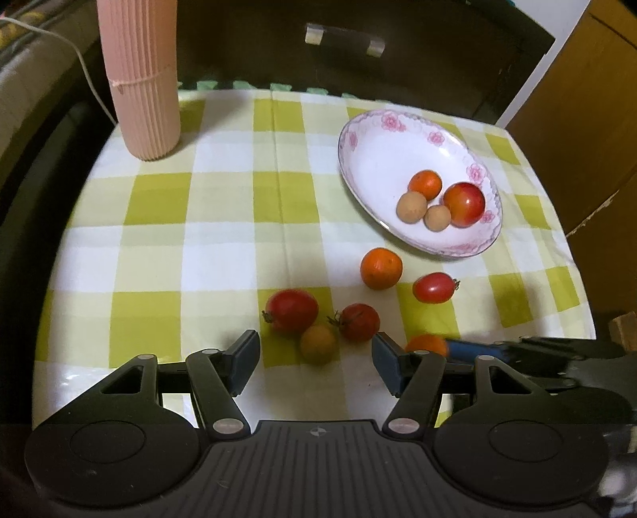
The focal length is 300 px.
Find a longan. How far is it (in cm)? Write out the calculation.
Location: (318, 343)
Opposite edges: (312, 325), (323, 364)
Size in the image = √((323 - 312)² + (364 - 325)²) = 41 px
Physical size ≈ 2.7 cm
Depth = focal length · physical size / size in the image = 300 · 2.7 / 41 = 19.8 cm
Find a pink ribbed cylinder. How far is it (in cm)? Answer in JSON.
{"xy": [139, 75], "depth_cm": 15.0}
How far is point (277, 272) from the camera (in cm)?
22.1
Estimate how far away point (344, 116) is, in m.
0.32
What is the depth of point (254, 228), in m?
0.23
